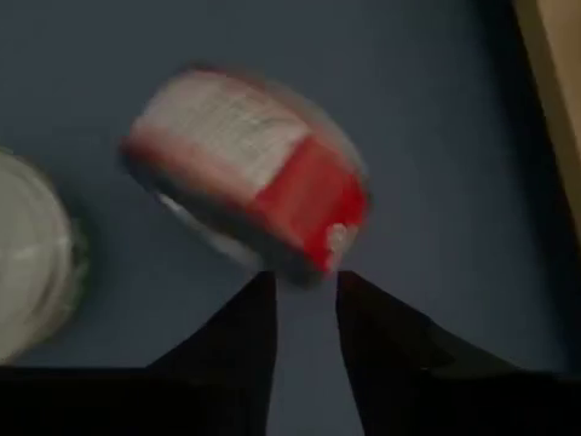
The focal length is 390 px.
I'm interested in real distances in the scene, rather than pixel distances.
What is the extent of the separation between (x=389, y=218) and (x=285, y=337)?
0.077 metres

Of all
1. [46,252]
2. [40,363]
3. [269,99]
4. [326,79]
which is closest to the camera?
[269,99]

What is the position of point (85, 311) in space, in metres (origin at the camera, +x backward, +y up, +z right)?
(-0.164, -0.040, -0.088)

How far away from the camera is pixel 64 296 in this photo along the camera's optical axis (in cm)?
14.1

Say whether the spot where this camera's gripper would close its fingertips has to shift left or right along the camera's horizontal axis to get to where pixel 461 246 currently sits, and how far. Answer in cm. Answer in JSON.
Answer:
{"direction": "right", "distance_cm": 8.3}

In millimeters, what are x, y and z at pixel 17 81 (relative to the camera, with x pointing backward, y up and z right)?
(-171, 62, -124)

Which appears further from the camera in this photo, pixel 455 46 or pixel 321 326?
pixel 455 46

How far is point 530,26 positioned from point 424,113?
0.188 ft

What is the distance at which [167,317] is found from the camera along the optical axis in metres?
0.171

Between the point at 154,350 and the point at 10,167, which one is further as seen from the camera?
the point at 154,350

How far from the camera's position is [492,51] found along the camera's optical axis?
227 millimetres

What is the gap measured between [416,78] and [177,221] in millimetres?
146

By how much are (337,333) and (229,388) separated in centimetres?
14.7

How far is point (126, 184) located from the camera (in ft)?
0.574

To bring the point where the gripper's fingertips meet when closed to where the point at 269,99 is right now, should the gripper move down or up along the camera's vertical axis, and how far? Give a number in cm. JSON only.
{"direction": "up", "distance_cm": 5.1}

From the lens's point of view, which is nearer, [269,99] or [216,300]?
[269,99]

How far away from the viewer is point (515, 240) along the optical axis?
21.3cm

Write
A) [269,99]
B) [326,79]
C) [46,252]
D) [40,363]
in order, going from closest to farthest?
[269,99]
[46,252]
[40,363]
[326,79]

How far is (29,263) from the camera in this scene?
0.439 feet

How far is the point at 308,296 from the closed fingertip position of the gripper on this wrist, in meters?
0.078

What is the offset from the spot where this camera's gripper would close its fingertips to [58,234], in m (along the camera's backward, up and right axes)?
(-0.028, 0.013, -0.088)

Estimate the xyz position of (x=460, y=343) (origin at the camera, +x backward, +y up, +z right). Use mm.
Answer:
(-67, -21, 28)

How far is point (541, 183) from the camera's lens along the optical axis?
22.1 centimetres

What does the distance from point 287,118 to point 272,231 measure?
0.099 ft

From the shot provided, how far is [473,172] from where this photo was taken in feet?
0.700

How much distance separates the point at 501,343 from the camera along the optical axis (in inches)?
7.99

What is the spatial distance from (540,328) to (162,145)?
20.8 centimetres
